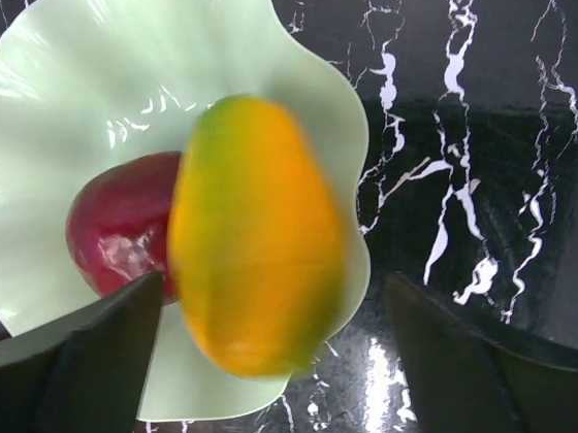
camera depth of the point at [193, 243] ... 15 cm.
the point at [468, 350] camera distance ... 9 cm.
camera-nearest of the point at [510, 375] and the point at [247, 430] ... The point at [510, 375].
